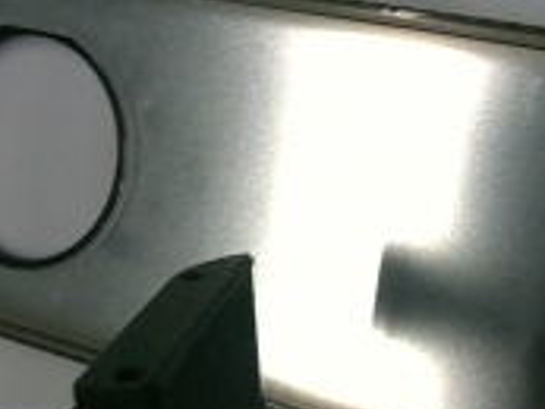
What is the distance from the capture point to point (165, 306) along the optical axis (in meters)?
0.088

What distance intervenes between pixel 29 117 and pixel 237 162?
5.6 centimetres

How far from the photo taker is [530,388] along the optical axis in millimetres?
119

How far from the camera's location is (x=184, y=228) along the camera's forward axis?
155 mm

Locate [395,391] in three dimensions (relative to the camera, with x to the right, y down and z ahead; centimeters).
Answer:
(2.4, 3.7, 13.2)

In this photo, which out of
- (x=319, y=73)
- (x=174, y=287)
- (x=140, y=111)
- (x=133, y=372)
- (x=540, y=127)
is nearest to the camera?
(x=133, y=372)

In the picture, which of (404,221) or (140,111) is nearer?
(404,221)

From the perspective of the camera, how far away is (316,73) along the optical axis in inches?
5.53

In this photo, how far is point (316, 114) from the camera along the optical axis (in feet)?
0.461

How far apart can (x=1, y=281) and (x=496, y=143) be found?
0.123 meters

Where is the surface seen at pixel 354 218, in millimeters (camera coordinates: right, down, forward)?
(17, 3, 137)

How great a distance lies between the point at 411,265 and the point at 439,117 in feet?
0.095

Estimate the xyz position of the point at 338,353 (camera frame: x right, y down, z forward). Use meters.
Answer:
(0.014, 0.030, 0.138)

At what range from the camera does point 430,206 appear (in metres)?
0.129

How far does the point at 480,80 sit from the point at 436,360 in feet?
0.178

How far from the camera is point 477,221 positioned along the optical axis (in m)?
0.125

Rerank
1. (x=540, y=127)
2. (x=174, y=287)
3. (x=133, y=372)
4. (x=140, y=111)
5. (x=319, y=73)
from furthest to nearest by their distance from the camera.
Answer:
(x=140, y=111) > (x=319, y=73) > (x=540, y=127) > (x=174, y=287) > (x=133, y=372)

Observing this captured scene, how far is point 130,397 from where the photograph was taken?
0.069m

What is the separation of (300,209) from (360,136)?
19mm

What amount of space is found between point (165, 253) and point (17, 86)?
0.056 m

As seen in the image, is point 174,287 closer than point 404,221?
Yes

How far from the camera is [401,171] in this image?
132mm

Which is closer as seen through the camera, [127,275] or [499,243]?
[499,243]
